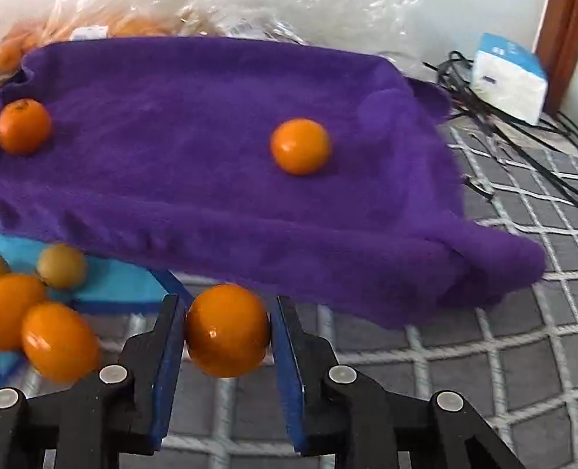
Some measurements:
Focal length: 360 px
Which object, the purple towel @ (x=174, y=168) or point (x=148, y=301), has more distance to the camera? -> The purple towel @ (x=174, y=168).
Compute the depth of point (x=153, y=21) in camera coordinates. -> 12.5 in.
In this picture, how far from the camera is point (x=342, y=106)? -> 10.8 in.
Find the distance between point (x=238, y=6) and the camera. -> 12.1 in.
